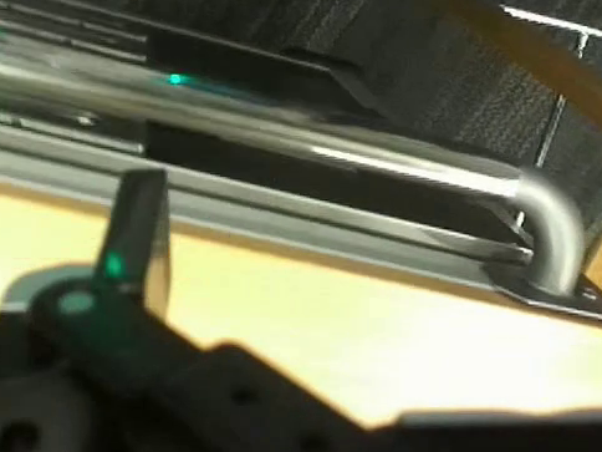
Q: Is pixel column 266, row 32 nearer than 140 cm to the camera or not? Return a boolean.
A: true
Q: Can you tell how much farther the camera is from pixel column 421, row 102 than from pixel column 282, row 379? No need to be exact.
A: ~110 cm
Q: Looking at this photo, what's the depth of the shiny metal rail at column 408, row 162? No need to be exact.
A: ~45 cm
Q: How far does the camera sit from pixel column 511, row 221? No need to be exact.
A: ~47 cm
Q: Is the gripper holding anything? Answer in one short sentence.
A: No, the gripper doesn't appear to be holding anything.
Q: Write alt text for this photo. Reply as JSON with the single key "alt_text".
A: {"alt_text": "Close-up from a gripper camera of a shiny metal bar with a curved end, beside a pale wood-coloured surface in bright light."}
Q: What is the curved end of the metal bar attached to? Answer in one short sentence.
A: The curved end of the bar is on a dark, flat mounting plate.
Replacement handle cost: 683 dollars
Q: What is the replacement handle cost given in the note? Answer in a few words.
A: 683 dollars
